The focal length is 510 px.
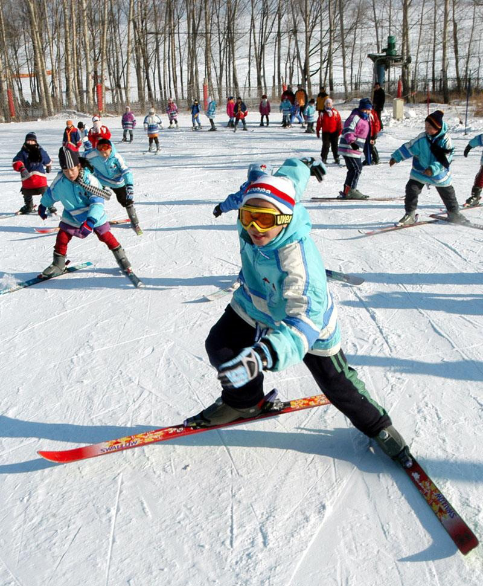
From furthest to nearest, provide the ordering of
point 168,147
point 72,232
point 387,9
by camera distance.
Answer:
point 387,9, point 168,147, point 72,232

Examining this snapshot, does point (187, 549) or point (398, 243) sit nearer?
point (187, 549)

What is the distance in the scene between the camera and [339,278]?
17.5 feet

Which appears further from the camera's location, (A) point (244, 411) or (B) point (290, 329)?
(A) point (244, 411)

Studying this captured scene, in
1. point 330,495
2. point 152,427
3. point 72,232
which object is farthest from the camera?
point 72,232

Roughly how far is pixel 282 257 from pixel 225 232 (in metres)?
5.28

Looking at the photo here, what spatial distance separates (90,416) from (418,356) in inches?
93.2

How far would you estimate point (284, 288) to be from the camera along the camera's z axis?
7.19 ft

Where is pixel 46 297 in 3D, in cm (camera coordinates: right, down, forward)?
(-209, 5, 551)

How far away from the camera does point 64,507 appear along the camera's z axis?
2586 millimetres

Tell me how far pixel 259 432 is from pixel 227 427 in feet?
0.64

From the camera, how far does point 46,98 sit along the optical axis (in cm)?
3080

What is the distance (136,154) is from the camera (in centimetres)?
1666

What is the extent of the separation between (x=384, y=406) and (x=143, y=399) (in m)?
1.59

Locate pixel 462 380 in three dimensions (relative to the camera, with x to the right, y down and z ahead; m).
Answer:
(1.50, 0.59, 3.49)

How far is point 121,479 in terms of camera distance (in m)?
2.75

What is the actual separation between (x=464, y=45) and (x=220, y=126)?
43.7m

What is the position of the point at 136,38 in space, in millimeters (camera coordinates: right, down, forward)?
(-8505, -20544, 41531)

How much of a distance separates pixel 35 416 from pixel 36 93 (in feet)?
240

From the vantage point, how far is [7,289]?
572 centimetres

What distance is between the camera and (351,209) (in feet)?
27.6

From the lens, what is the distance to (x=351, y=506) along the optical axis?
248cm

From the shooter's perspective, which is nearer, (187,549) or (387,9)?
(187,549)
